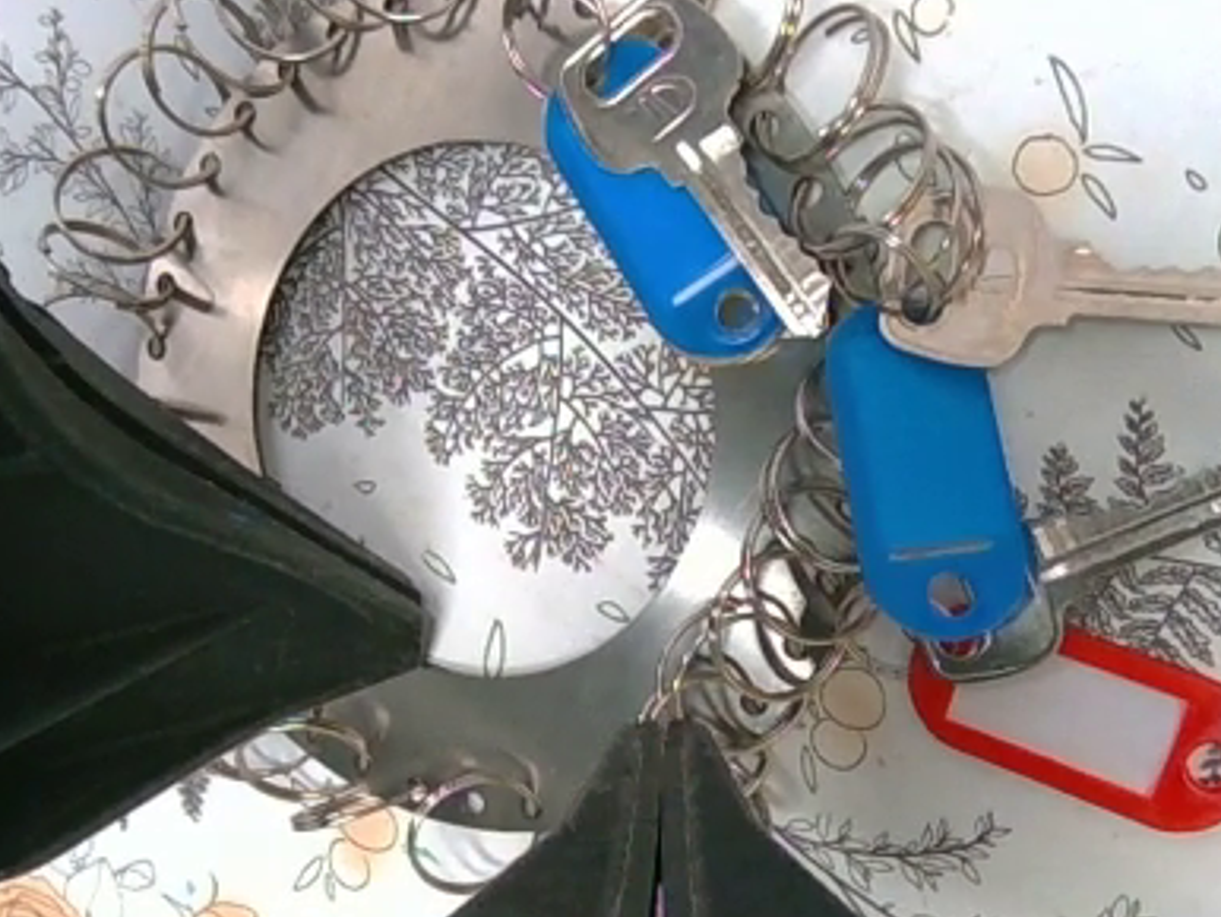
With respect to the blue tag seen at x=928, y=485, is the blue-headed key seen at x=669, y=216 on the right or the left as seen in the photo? left
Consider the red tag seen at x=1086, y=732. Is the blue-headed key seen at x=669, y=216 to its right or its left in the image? left
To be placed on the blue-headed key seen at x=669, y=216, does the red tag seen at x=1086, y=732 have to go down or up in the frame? up
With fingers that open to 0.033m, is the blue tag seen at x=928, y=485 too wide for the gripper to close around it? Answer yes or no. no
